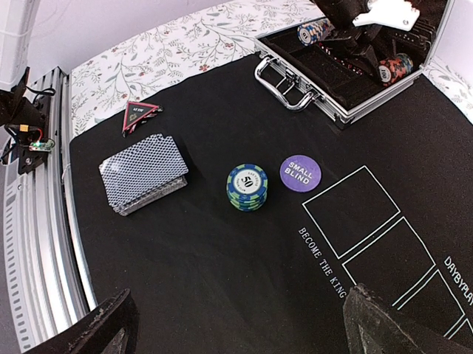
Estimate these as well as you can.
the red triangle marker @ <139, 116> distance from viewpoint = 13.2 inches
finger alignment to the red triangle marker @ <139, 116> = left: 5.6 inches, up: 0.8 inches
